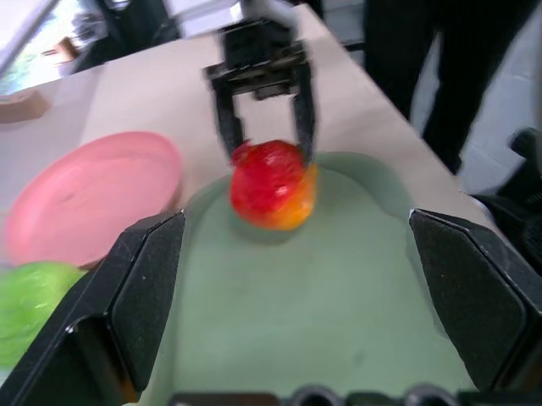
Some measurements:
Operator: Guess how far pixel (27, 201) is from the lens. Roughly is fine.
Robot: Estimated at 37 cm.
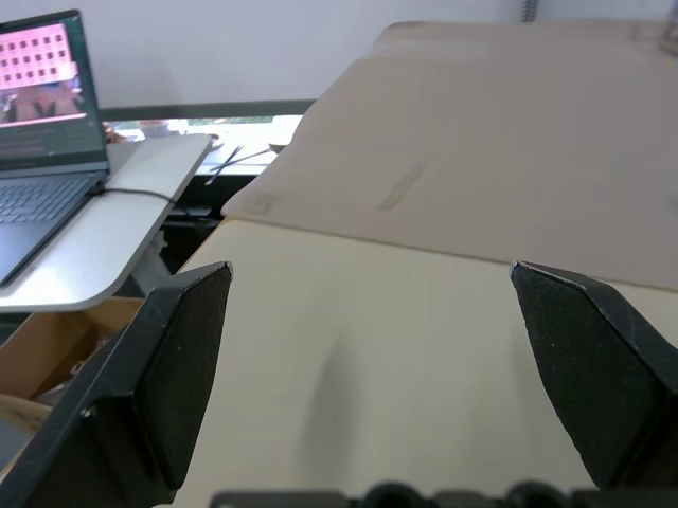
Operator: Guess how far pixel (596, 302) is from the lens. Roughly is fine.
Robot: Estimated at 7 cm.
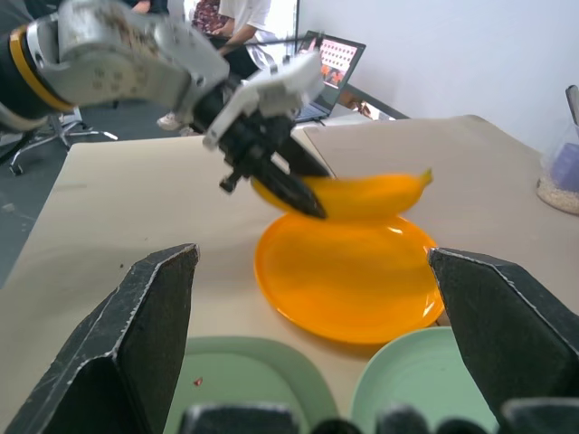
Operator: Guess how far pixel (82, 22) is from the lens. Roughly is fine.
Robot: Estimated at 25 cm.
